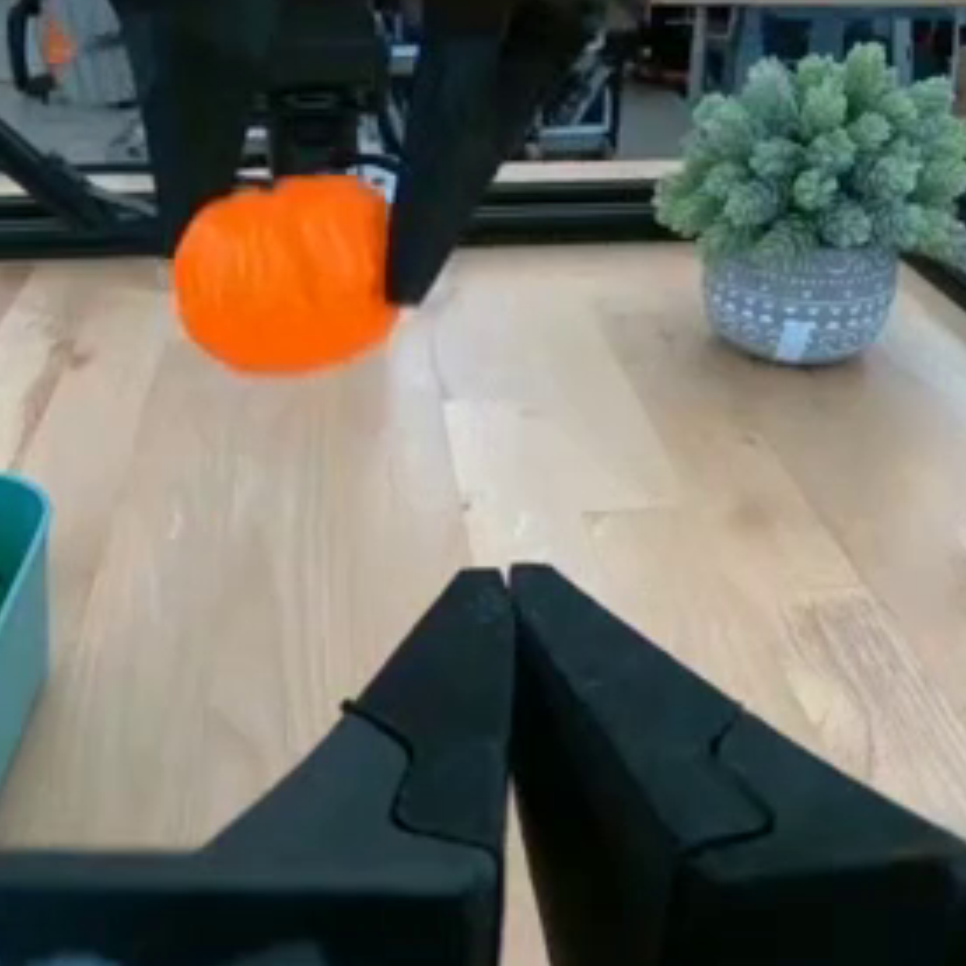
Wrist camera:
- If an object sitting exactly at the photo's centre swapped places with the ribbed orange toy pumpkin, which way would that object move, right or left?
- left
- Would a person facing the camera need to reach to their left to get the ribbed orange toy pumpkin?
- no
